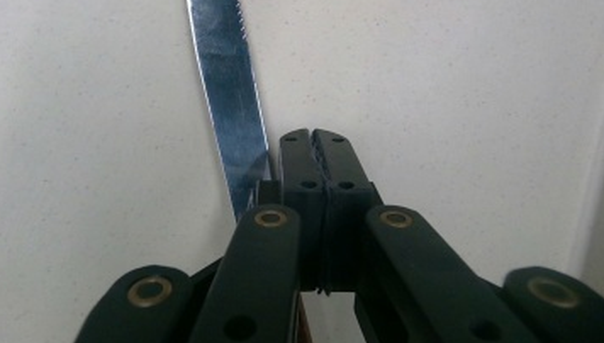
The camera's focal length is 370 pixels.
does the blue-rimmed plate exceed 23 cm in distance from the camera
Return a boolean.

Not in the image.

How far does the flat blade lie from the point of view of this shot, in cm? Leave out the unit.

10.9

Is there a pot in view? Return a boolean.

False

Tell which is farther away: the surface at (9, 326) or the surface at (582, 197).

surface at (582, 197)

